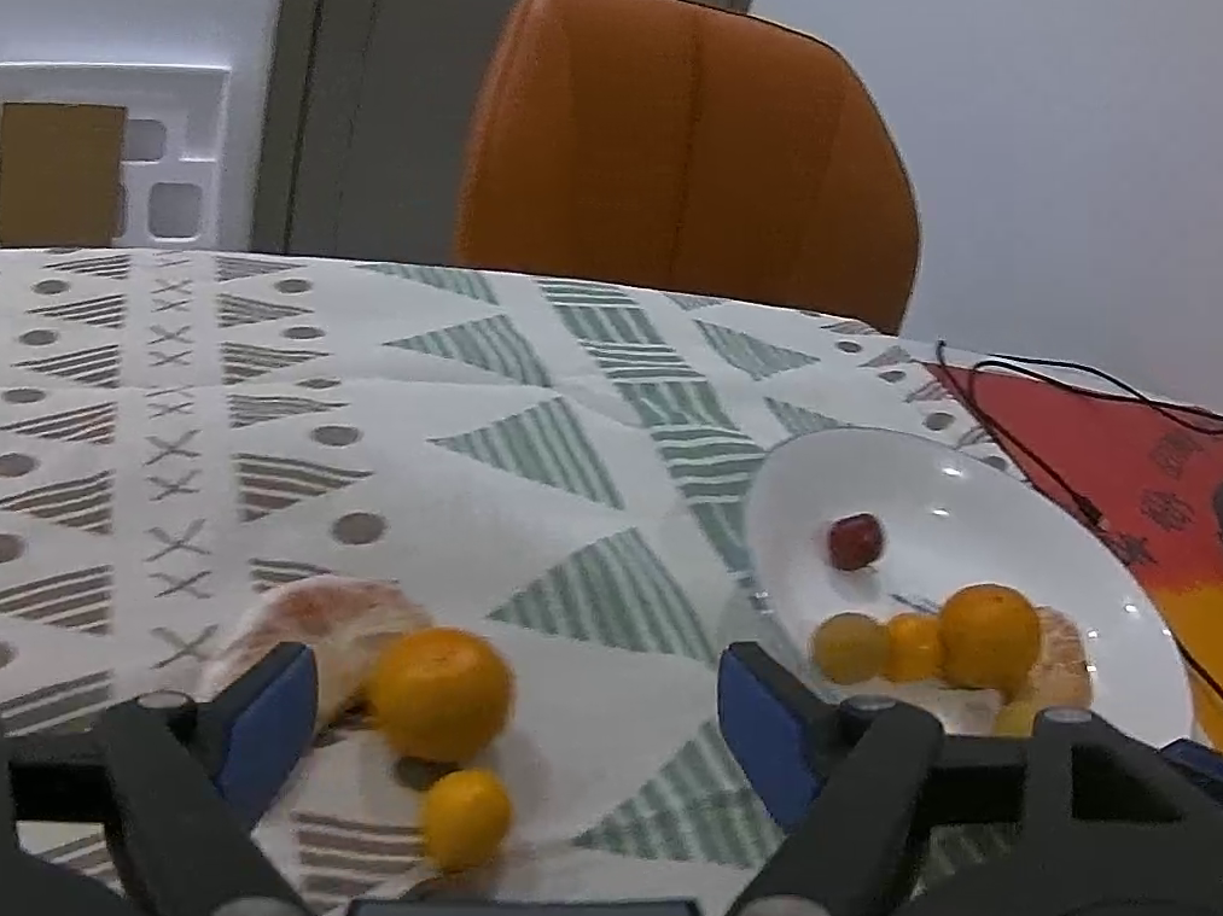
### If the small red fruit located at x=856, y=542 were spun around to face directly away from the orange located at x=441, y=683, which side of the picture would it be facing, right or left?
Right

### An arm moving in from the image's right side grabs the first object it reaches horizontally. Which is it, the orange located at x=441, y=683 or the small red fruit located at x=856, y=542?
The small red fruit

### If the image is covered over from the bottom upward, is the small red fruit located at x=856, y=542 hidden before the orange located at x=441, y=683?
No

